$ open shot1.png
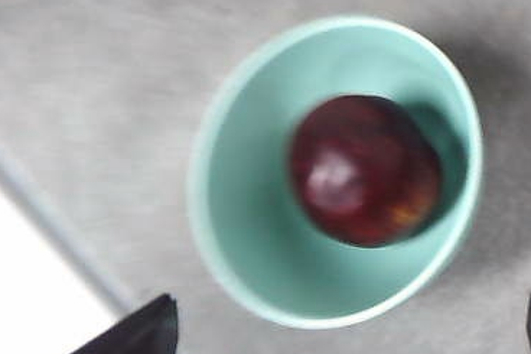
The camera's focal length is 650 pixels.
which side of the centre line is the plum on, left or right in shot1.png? right
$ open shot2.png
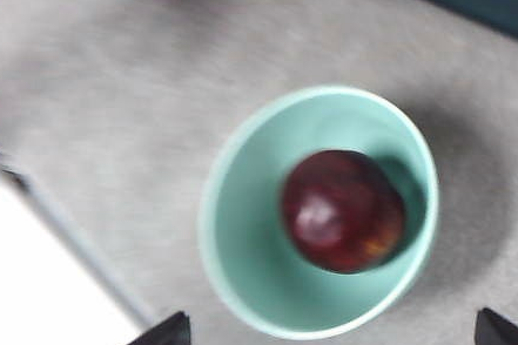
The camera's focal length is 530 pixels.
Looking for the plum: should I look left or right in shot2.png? right
